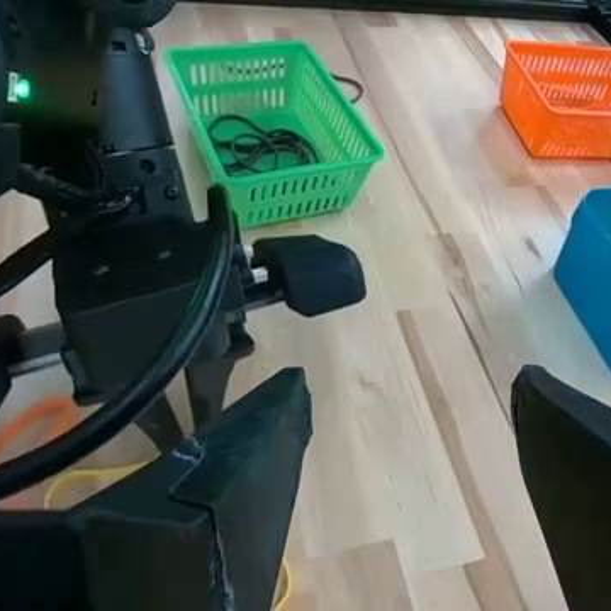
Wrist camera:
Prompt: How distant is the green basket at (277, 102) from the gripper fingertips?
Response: 40.7cm

